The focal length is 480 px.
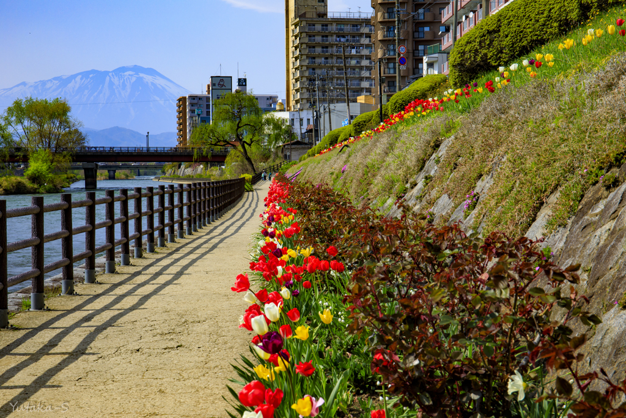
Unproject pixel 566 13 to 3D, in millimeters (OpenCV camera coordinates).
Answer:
(5359, -4124, 10141)

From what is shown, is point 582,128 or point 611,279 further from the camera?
point 582,128

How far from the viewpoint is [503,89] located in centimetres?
713

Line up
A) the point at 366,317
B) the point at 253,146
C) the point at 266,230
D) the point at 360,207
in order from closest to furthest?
the point at 366,317 → the point at 266,230 → the point at 360,207 → the point at 253,146

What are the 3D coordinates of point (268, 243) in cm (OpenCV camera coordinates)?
(-35, 27, 373)

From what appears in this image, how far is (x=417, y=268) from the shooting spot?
2480 mm

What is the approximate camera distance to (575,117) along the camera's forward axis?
4332 millimetres

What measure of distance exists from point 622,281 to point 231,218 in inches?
642

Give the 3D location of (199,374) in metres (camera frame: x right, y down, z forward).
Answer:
(-0.81, 1.19, 3.43)

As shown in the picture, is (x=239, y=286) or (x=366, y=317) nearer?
(x=366, y=317)

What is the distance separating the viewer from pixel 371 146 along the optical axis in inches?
470

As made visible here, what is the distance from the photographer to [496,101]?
6.58m

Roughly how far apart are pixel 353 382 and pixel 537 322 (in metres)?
1.34

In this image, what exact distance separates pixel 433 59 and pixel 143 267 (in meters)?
52.5

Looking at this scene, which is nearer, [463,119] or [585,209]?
[585,209]

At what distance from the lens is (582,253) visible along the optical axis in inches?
112

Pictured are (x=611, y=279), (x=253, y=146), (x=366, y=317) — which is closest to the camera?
(x=366, y=317)

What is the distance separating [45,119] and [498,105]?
5994 centimetres

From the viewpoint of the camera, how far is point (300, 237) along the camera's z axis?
557 centimetres

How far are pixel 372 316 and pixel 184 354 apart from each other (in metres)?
2.36

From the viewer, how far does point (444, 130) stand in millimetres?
8164

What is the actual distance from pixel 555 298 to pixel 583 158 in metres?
2.56

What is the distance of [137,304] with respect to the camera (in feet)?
17.7
